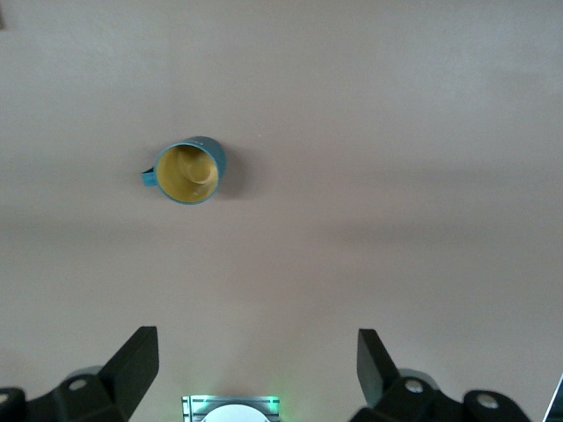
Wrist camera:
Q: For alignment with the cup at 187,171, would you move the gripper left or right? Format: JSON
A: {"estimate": "left"}
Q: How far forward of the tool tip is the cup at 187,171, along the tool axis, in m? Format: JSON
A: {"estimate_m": 0.374}
